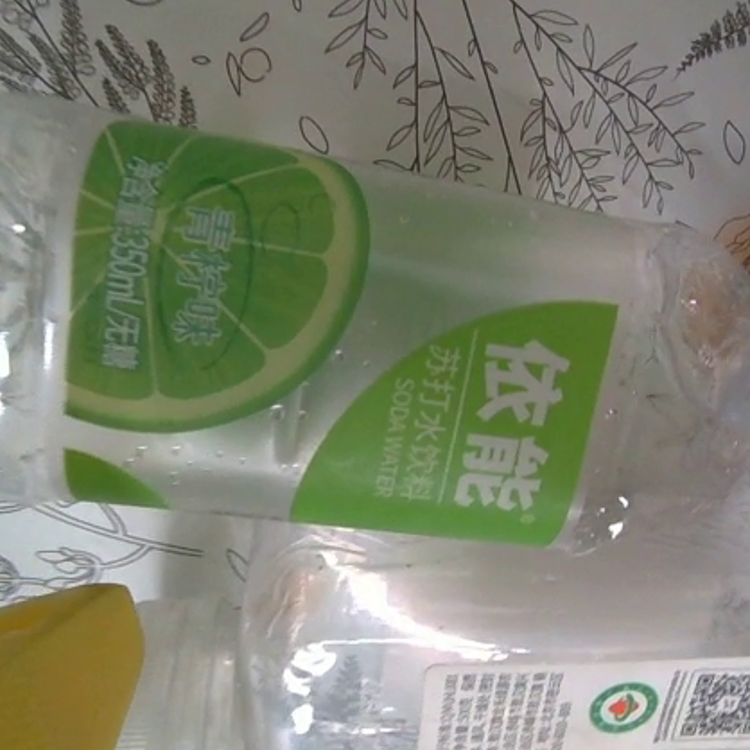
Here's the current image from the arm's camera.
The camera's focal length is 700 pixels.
Trimming one side off the image so that the white printed label at (575, 689) is cut out, which side goes, the left or right? right
Panning which way, right or left, would be a mistake if you want the white printed label at (575, 689) centred in the shot? left
